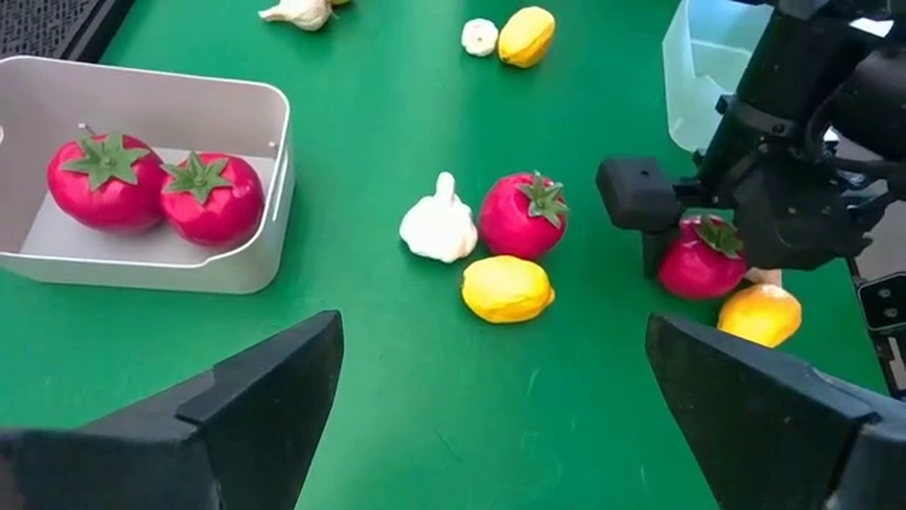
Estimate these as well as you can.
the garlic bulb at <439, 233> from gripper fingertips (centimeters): 24.5
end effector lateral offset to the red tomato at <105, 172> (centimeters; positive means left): +24.2
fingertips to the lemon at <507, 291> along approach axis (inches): 8.1
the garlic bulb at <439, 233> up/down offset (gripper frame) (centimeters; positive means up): -4.5
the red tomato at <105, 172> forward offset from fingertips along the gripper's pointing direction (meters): 0.202
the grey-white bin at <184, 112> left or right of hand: left
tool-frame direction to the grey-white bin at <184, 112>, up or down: up
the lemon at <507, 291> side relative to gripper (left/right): right
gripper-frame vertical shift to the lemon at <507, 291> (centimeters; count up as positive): -7.8
